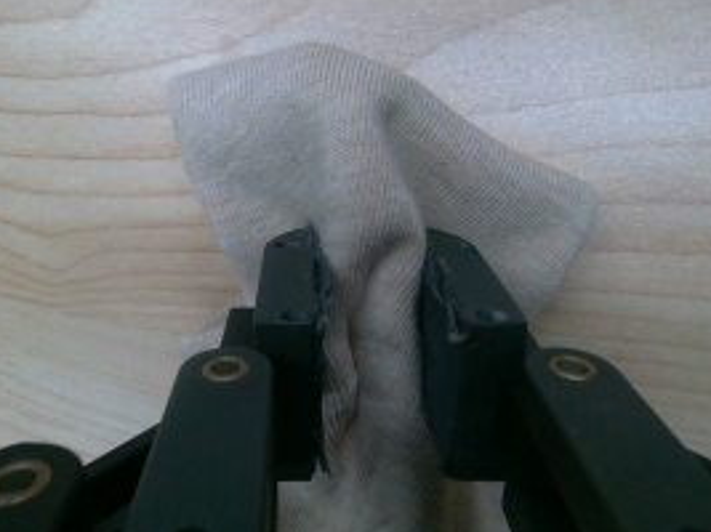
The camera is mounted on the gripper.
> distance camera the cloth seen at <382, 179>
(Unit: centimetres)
About 9.3 cm
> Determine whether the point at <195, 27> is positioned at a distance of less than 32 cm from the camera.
Yes
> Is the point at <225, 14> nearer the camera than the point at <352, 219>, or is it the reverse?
The point at <352, 219>
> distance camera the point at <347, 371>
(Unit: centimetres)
About 9.6 cm
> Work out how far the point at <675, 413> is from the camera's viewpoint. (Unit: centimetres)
About 12.0 cm
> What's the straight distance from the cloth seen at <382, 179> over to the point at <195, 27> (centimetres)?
About 6.8 cm
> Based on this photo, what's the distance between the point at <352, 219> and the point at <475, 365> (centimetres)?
About 3.1 cm
